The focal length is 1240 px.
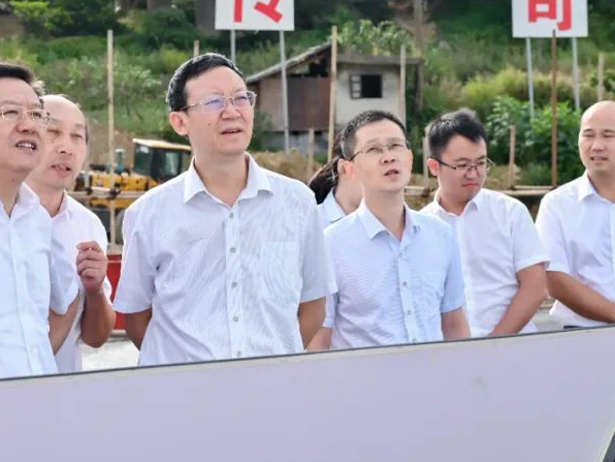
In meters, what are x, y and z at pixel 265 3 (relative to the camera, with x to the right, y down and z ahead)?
(-0.40, -2.16, 11.74)

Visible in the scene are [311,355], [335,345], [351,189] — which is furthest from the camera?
[351,189]

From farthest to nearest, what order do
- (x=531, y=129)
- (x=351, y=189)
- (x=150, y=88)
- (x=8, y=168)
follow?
(x=150, y=88) > (x=531, y=129) > (x=351, y=189) > (x=8, y=168)

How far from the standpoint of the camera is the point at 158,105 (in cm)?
2353

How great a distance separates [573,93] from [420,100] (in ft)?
9.88

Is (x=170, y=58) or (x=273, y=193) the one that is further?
(x=170, y=58)

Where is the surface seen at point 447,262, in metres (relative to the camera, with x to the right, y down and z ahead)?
(0.40, 0.09, 3.60)

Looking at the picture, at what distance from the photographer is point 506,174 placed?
1989 centimetres

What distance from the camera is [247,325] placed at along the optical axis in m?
3.03

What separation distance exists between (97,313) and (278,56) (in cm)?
2361

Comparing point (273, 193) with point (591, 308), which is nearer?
point (273, 193)

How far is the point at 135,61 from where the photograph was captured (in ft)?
86.4

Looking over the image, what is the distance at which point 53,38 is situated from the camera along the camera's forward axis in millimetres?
31507

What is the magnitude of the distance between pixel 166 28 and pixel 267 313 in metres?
27.5

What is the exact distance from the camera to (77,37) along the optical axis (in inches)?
1182

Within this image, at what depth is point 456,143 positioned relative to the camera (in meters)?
3.99

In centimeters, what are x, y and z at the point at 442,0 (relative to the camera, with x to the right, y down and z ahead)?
(397, -679, 3671)

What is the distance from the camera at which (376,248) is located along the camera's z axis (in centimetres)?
353

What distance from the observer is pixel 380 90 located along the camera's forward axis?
23.2m

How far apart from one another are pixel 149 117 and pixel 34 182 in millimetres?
19542

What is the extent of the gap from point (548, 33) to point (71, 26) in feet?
65.5

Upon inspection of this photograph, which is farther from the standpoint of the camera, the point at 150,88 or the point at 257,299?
the point at 150,88

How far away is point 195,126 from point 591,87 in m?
22.7
